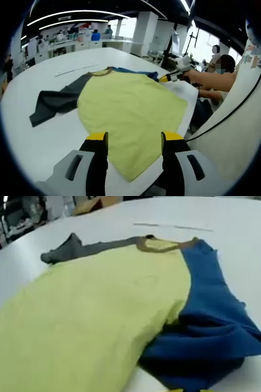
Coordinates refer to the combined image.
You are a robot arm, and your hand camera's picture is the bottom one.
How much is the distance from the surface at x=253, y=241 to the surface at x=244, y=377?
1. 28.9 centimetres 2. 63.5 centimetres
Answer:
1
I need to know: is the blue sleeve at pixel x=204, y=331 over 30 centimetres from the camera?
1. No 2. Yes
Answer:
1
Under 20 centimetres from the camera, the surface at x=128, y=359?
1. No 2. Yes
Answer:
2
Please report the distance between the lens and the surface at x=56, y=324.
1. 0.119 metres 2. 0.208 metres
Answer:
2
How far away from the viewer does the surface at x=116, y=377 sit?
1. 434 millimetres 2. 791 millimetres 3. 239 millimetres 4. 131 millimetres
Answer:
4
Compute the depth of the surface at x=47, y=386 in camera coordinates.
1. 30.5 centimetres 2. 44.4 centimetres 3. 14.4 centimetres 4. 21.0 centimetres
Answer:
3
